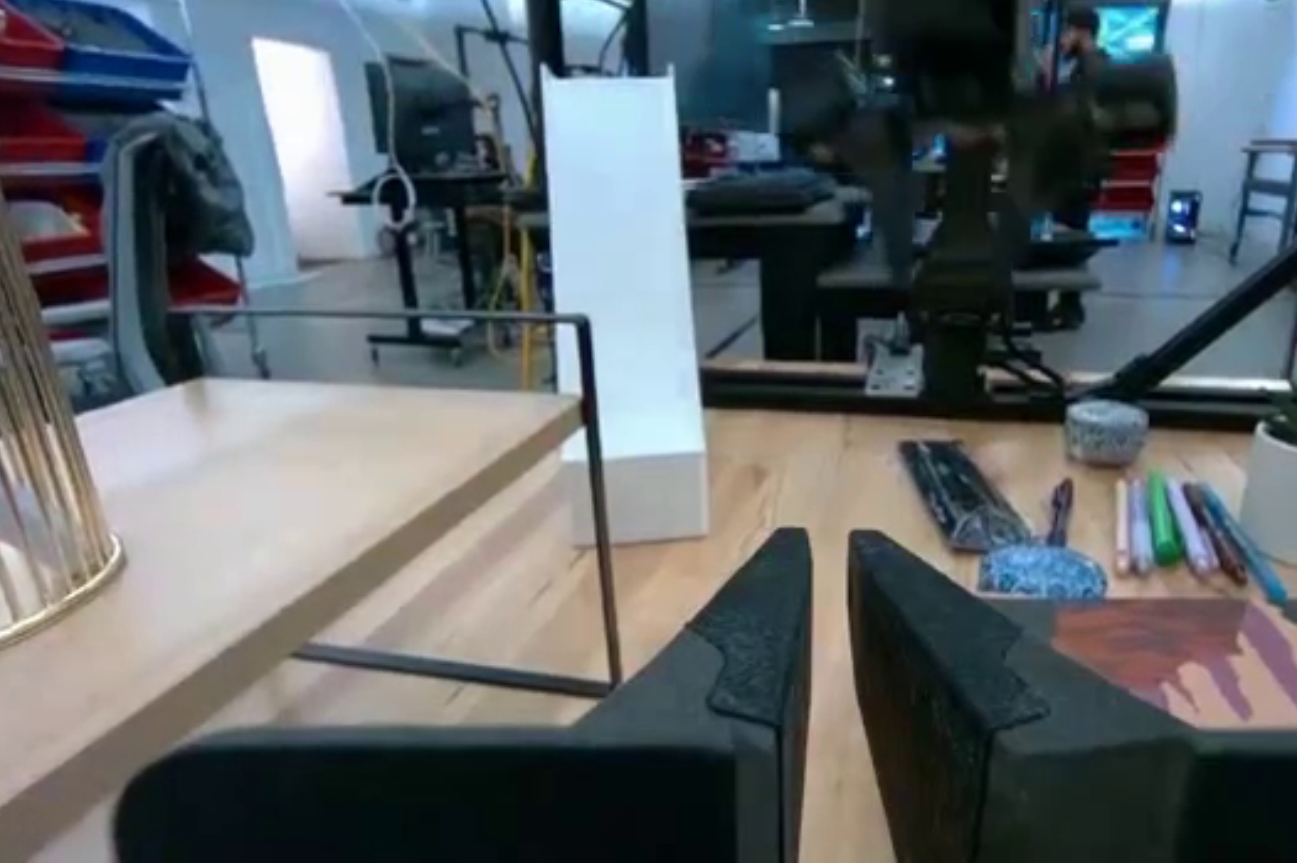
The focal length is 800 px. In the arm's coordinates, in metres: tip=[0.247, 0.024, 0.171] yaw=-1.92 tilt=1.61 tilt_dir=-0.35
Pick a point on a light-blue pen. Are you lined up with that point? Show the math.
Light-blue pen: pixel (1261, 570)
Spot straight below the gripper: below the image
Gap right in the image: about 0.273 m
Gap up in the image: about 0.311 m
Image right, in the arm's axes = (cos(yaw), sin(yaw)) = (cos(-1.92), sin(-1.92)) = (-0.342, -0.940)
Image up, in the arm's axes = (-sin(yaw), cos(yaw)) = (0.940, -0.342)
Move = gap right * image right + gap up * image up = 0.273 * (-0.342, -0.940) + 0.311 * (0.940, -0.342) = (0.199, -0.363) m
Goal = tip + move = (0.247, 0.024) + (0.199, -0.363) = (0.446, -0.339) m
Length of the move = sqrt(0.199^2 + (-0.363)^2) = 0.414 m
Lined up (within 0.02 m)? 0.414 >= 0.02, so no
